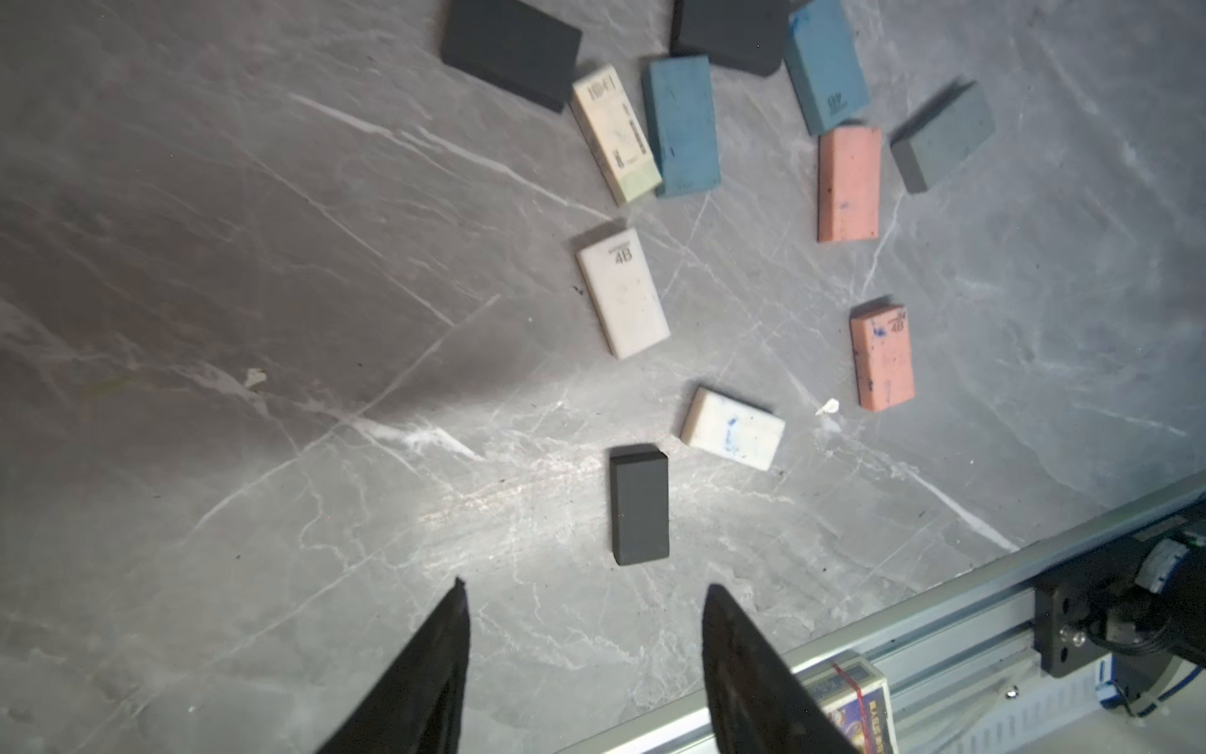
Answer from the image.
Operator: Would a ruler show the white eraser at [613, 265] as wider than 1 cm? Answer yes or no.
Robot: yes
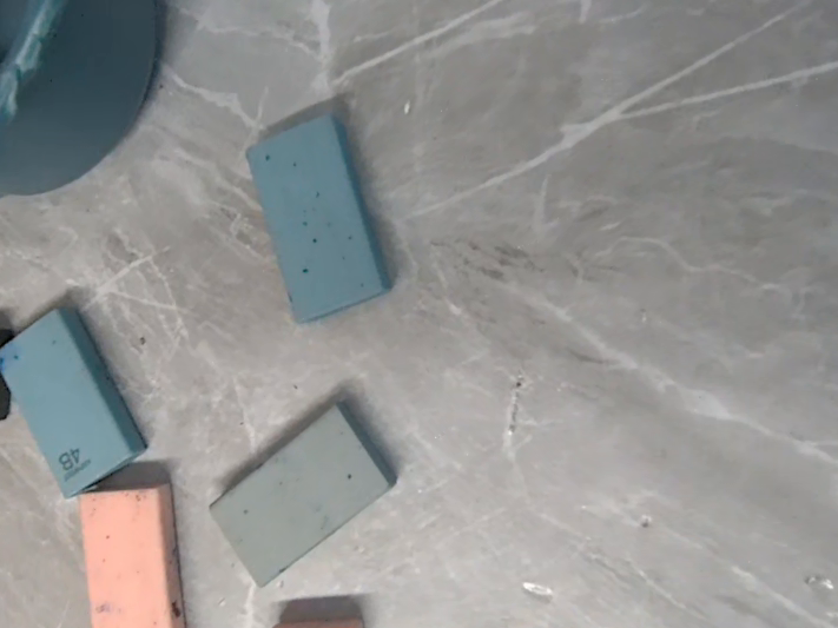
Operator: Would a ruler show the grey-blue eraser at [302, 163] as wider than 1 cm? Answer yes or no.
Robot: yes
